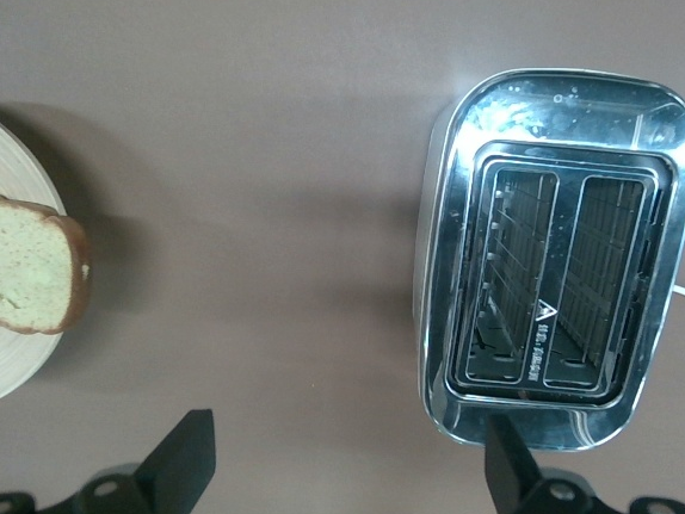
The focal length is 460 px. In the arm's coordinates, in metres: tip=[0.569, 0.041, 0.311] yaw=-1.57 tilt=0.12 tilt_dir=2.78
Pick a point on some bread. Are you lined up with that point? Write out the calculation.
Bread: pixel (43, 242)
Spot straight below the gripper: (384, 244)
Offset right in the picture ≈ -0.308 m
Offset up in the picture ≈ 0.016 m
Picture right, in the arm's axes = (cos(yaw), sin(yaw)) = (cos(-1.57), sin(-1.57)) = (0.001, -1.000)
Picture up, in the arm's axes = (-sin(yaw), cos(yaw)) = (1.000, 0.001)
Move = offset right · picture right + offset up · picture up = -0.308 · (0.001, -1.000) + 0.016 · (1.000, 0.001) = (0.016, 0.308) m
New position = tip + move = (0.569, 0.041) + (0.016, 0.308) = (0.585, 0.349) m
Distance to move = √(0.016² + 0.308²) = 0.308 m
Lined up (within 0.02 m)? 0.308 ≥ 0.02, so no
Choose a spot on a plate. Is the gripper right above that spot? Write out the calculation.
Plate: pixel (25, 181)
Spot straight below the gripper: (384, 244)
Offset right in the picture ≈ -0.340 m
Offset up in the picture ≈ 0.069 m
Picture right, in the arm's axes = (cos(yaw), sin(yaw)) = (cos(-1.57), sin(-1.57)) = (0.001, -1.000)
Picture up, in the arm's axes = (-sin(yaw), cos(yaw)) = (1.000, 0.001)
Move = offset right · picture right + offset up · picture up = -0.340 · (0.001, -1.000) + 0.069 · (1.000, 0.001) = (0.069, 0.340) m
New position = tip + move = (0.569, 0.041) + (0.069, 0.340) = (0.638, 0.381) m
Distance to move = √(0.069² + 0.340²) = 0.347 m
Lined up (within 0.02 m)? 0.347 ≥ 0.02, so no
